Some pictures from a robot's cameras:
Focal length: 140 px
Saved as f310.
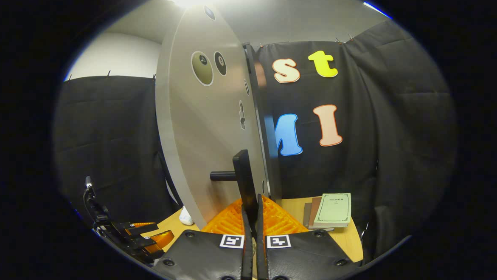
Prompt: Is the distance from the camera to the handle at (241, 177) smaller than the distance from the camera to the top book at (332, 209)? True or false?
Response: true

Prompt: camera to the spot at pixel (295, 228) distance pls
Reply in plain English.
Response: About 2.8 in.

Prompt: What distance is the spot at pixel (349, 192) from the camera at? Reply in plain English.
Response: Its depth is about 28.7 in.

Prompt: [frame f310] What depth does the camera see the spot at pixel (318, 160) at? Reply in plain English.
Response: 32.5 in from the camera.

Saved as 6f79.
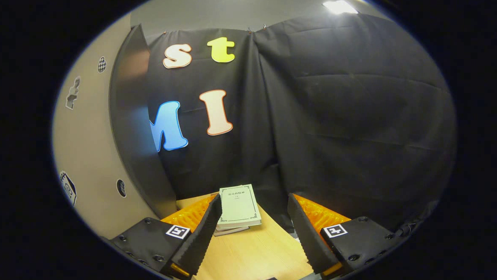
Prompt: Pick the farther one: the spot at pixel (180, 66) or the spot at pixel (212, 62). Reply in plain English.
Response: The spot at pixel (212, 62) is deeper.

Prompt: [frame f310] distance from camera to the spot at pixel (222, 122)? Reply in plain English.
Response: About 6.0 in.

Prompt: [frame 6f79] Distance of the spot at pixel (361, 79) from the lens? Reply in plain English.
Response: 16.0 in, roughly.

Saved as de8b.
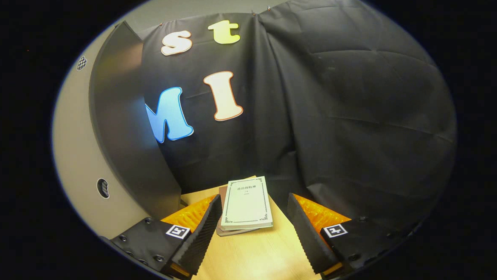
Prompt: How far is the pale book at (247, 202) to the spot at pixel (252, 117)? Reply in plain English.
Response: It's about 21.3 in.

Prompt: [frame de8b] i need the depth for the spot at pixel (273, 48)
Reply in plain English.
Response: Roughly 25.2 in.

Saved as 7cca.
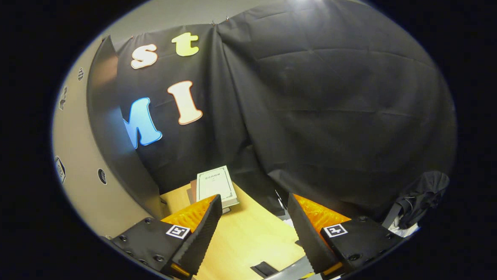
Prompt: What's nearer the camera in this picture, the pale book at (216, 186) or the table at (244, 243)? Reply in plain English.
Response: The table.

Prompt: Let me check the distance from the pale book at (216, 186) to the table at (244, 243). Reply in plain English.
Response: My estimate is 11.6 in.

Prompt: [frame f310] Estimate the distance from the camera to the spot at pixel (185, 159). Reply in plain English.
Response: It's roughly 3.4 in from the lens.

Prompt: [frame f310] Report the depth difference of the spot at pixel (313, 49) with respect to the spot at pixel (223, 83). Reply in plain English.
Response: It's 24.0 in deeper.

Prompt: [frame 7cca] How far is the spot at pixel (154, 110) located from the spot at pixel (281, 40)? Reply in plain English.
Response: Looks like 33.5 in.

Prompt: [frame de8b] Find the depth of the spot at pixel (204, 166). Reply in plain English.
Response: It's roughly 29.5 in from the lens.

